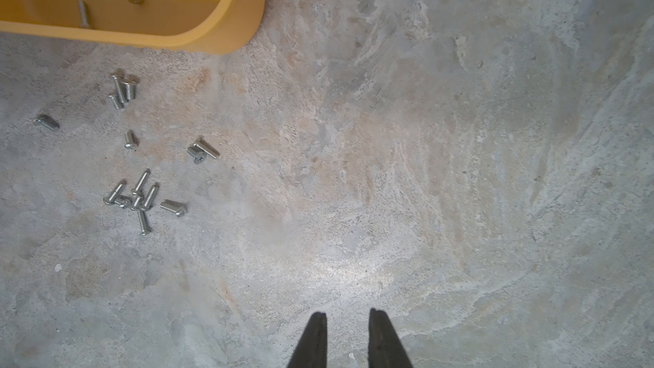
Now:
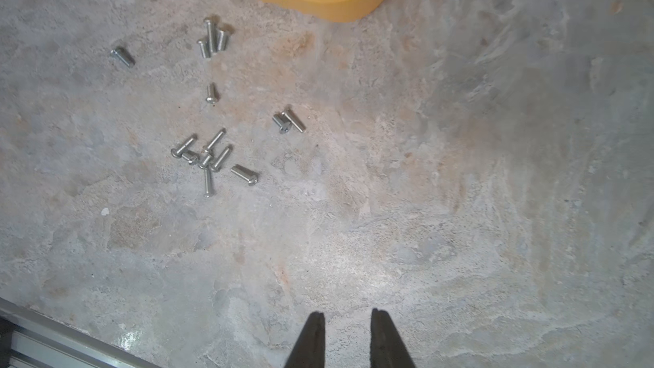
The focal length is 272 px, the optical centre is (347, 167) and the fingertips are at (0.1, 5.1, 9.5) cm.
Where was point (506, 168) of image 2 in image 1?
[404, 153]
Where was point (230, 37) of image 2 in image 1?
[137, 86]
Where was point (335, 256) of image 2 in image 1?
[270, 267]
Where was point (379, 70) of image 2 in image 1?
[272, 88]
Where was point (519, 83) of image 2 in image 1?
[397, 74]
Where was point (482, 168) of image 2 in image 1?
[383, 158]
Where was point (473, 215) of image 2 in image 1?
[385, 202]
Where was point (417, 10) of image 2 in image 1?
[294, 28]
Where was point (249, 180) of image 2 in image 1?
[177, 212]
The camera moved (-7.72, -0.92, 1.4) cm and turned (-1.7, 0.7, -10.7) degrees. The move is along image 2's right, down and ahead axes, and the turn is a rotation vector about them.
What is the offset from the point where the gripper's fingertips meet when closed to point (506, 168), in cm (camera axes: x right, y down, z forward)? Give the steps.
Same point in image 1: (404, 153)
Lens distortion: small
Corrected for the turn = (404, 153) rotated by (1.7, -0.7, 10.7) degrees = (403, 156)
Shift in x = 403 - 506 = -103 px
Pixels from centre = 403 - 347 = 56 px
Depth = (focal length * move right - pixels from centre * move ahead) / shift = (272 * (-7.72) - 56 * 1.4) / (-103) = (-2099.84 - 78.4) / (-103) = -2178.24 / (-103) = 21.1 cm
Right of the camera = (x - centre x) * depth / focal length = (506 - 347) * 21.1 / 272 = 12.3 cm
Down from the camera = (y - centre y) * depth / focal length = (168 - 167) * 21.1 / 272 = 0.1 cm
Offset = (right, down, depth) - fingertips = (12.3, 0.1, 21.1) - (0.1, 5.1, 9.5) = (12.2, -5.0, 11.6) cm
Between the fingers? no
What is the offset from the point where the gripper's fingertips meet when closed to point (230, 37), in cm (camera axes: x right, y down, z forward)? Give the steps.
Same point in image 1: (137, 86)
Lens distortion: small
Corrected for the turn = (137, 86) rotated by (1.7, -0.7, 10.7) degrees = (149, 38)
Shift in x = 149 - 230 = -81 px
Pixels from centre = 149 - 347 = -198 px
Depth = (focal length * move right - pixels from centre * move ahead) / shift = (272 * (-7.72) - (-198) * 1.4) / (-81) = (-2099.84 - (-277.2)) / (-81) = -1822.64 / (-81) = 22.5 cm
Right of the camera ≈ -9.7 cm
Down from the camera ≈ -10.1 cm
Offset = (right, down, depth) - fingertips = (-9.7, -10.1, 22.5) - (0.1, 5.1, 9.5) = (-9.8, -15.2, 13.0) cm
Between the fingers? no
